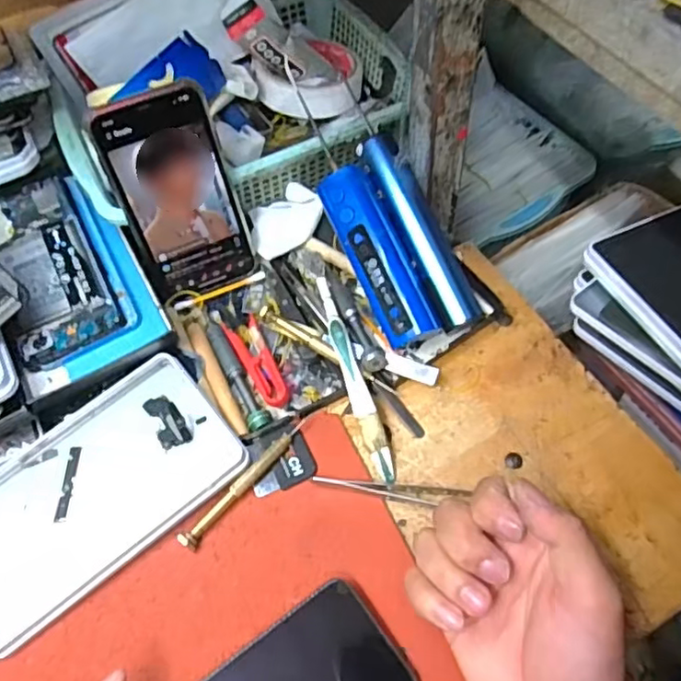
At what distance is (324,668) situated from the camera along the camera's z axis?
337 mm

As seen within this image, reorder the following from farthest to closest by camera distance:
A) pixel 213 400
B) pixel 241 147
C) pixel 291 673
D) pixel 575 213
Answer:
pixel 575 213 → pixel 241 147 → pixel 213 400 → pixel 291 673

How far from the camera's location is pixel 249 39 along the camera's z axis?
1.656 ft

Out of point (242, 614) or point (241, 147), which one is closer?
point (242, 614)

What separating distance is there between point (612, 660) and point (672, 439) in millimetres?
225

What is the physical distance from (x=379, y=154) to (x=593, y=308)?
185mm

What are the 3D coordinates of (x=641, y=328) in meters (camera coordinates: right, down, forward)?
(0.198, -0.008, 0.414)

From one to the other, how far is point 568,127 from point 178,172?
458mm

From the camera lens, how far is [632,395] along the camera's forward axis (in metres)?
0.467

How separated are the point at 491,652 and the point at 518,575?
4.1 centimetres

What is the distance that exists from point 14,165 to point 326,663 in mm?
409

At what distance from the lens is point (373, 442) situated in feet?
1.326

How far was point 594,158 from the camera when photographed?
0.663 meters

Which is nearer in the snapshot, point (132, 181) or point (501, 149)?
point (132, 181)

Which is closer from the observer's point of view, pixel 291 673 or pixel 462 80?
pixel 291 673

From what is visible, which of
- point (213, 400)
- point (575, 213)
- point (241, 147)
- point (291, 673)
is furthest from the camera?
point (575, 213)

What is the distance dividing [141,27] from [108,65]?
0.041 m

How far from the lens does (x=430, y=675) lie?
0.342 meters

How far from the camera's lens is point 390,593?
0.366m

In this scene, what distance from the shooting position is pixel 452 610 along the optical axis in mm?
318

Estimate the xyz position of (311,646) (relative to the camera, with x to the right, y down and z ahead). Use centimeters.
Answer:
(-1.6, 16.6, 34.2)

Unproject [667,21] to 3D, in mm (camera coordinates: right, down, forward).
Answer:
(136, -132, 261)

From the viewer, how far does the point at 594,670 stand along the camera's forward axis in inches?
11.01
